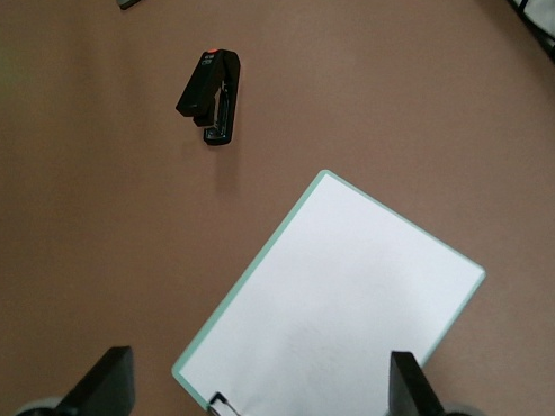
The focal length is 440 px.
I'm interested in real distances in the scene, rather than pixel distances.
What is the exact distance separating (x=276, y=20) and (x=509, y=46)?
320 millimetres

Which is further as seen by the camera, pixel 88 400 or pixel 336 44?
pixel 336 44

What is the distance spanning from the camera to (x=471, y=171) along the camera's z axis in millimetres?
481

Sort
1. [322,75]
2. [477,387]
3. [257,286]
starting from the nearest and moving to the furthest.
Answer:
[477,387] < [257,286] < [322,75]

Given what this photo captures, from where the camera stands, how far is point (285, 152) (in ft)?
1.857

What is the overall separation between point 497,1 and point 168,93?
47.0cm

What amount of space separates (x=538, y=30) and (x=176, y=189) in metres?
0.501

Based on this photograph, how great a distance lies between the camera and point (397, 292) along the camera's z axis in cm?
46.6

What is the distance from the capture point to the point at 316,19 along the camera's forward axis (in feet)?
2.014

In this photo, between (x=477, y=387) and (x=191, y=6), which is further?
(x=191, y=6)

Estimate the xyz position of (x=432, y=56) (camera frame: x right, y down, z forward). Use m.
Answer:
(0.196, -0.191, 0.538)

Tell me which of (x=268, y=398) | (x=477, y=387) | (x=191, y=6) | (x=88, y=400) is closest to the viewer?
(x=88, y=400)

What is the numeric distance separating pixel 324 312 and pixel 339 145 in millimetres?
204

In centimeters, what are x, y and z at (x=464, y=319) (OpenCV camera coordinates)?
(19.1, 11.5, 43.9)

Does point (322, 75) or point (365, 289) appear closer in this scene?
point (365, 289)

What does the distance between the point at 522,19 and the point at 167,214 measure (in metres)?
0.518

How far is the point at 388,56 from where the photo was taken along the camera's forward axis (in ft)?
1.831

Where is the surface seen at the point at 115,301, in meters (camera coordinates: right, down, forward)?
(-0.213, 0.124, 0.583)

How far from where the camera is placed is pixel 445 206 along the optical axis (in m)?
0.479

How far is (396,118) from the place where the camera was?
0.529 meters

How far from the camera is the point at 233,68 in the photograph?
61.0cm

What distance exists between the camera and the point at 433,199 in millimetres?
485

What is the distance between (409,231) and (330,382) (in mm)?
185
